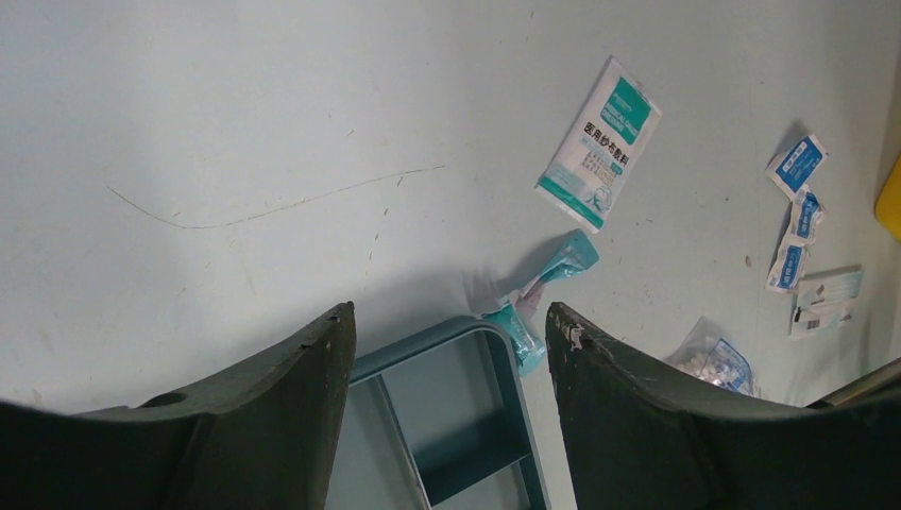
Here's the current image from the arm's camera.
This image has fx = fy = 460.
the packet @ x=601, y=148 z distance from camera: 31 centimeters
